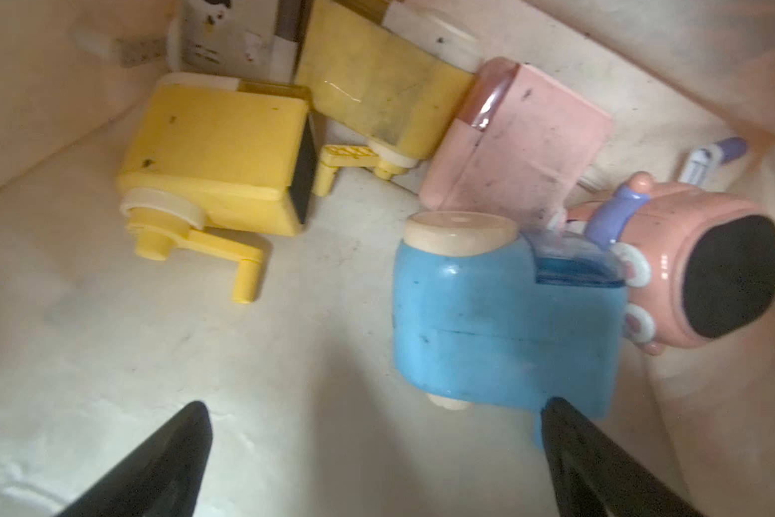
- Is the yellow crank sharpener at (221, 154) less or more of a hazard to an arm working on the right side of the view than to one on the left?
- Less
- Suppose a pointer is wrongly resting on the yellow crank sharpener at (221, 154) instead of the blue pencil sharpener at (510, 302). To fix it, should it slide right or left in the picture?
- Right
- Would the round pink cartoon sharpener at (696, 244) survive a crop that discards the left half of the image?
- Yes
- If you guide a person sharing the camera's view toward the round pink cartoon sharpener at (696, 244) by clock directions, with 12 straight ahead, is it closer to 3 o'clock or 9 o'clock?
- 3 o'clock
